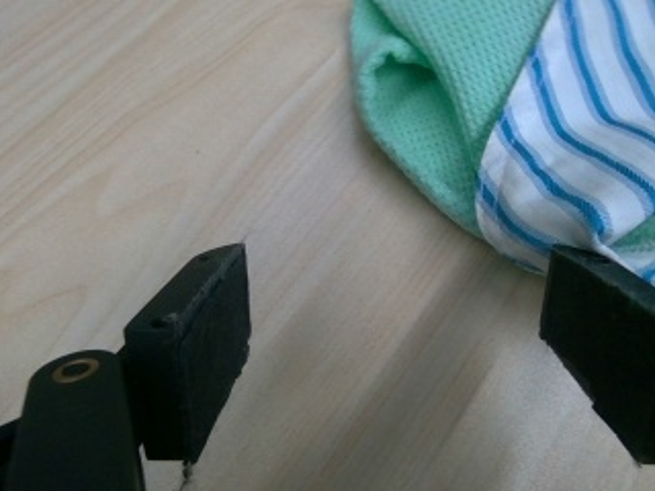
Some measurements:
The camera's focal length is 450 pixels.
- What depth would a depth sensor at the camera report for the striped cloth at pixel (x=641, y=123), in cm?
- 11.8 centimeters
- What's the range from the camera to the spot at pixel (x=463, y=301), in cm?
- 12.7 centimeters
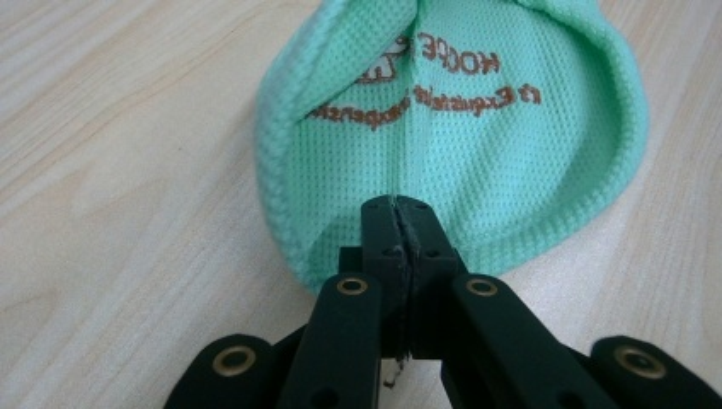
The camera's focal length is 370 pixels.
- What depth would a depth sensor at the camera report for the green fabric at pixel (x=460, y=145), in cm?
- 10.7 centimeters
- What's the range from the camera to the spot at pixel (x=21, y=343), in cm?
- 9.8 centimeters
